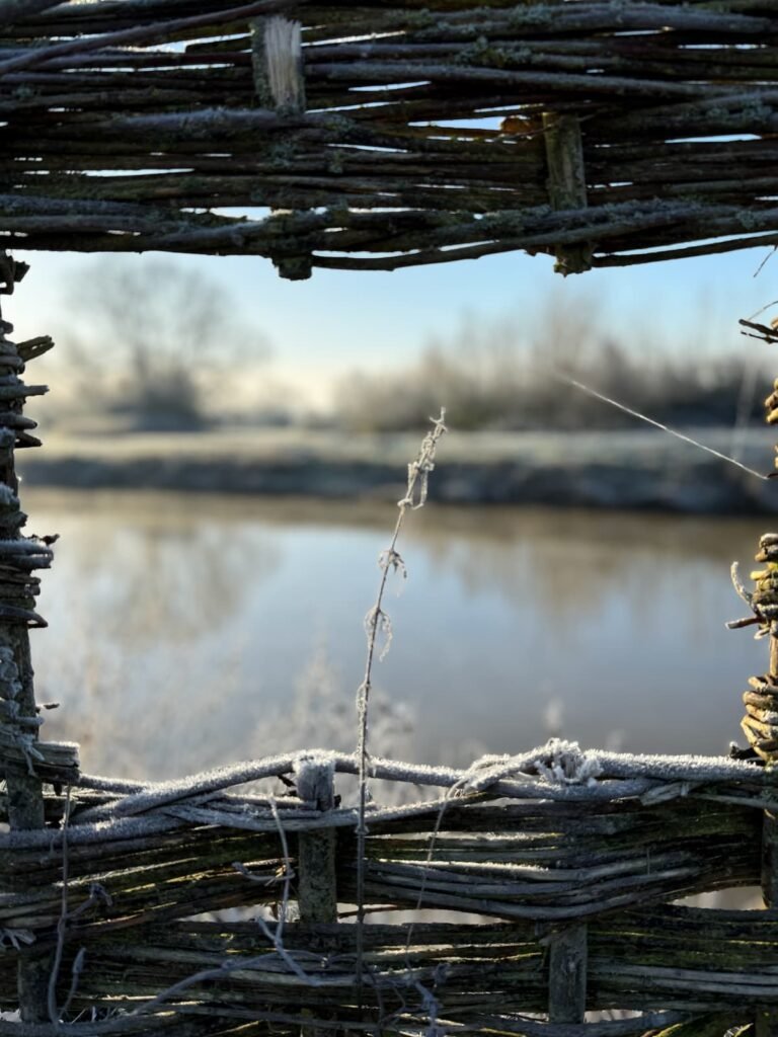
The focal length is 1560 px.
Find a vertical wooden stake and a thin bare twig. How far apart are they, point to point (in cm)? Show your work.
Vertical wooden stake: at (280, 97), depth ~ 141.7 cm
Thin bare twig: at (373, 632), depth ~ 146.4 cm
Gap across the image ~ 49.5 cm
Depth gap = 146.4 - 141.7 = 4.7 cm
Distance = sqrt(gap across the image**2 + depth gap**2) = sqrt(49.5**2 + 4.7**2) = 49.7 cm
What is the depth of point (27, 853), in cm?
145.7
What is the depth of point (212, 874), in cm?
149.0
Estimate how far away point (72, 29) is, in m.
1.424
